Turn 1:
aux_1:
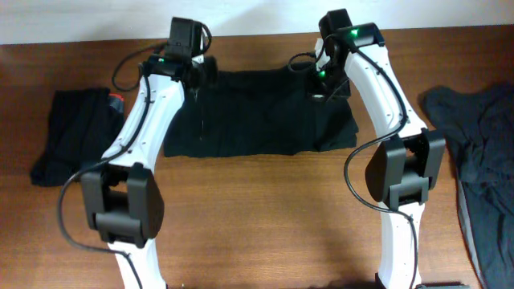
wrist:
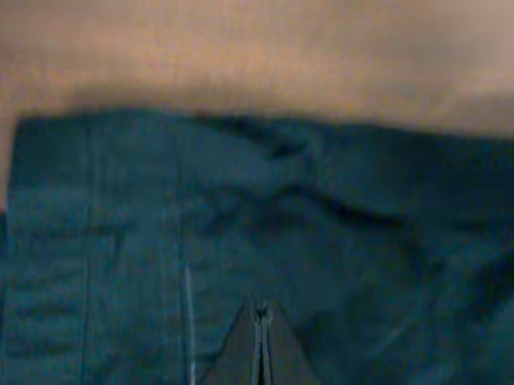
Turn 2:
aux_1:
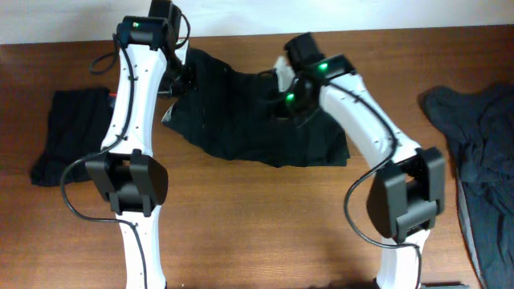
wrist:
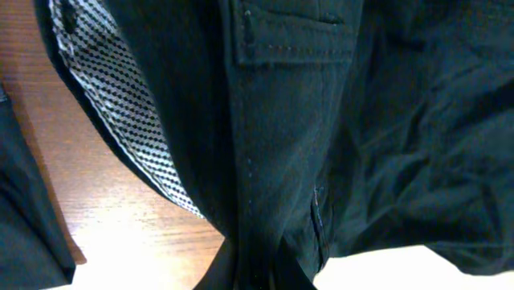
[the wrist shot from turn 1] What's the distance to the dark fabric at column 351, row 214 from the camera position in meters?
Approximately 0.231 m.

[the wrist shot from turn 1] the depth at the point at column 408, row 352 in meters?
I'd estimate 0.225 m.

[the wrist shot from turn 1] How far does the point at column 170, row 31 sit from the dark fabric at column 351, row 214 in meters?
It comes to 0.177 m.

